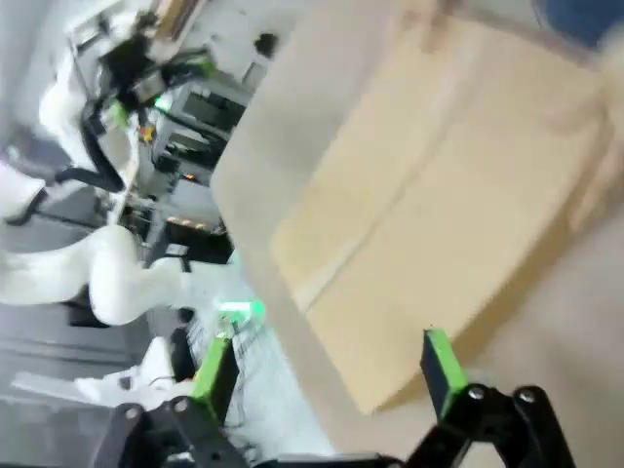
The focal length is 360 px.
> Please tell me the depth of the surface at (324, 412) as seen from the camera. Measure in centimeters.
I'd estimate 45.3 centimeters.
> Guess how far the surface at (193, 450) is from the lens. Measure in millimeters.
That's 77 millimeters.
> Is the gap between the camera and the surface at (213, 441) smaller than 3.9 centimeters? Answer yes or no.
No.
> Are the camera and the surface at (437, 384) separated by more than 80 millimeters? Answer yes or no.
Yes.
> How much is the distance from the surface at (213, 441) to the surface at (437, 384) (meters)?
Approximately 0.078 meters.
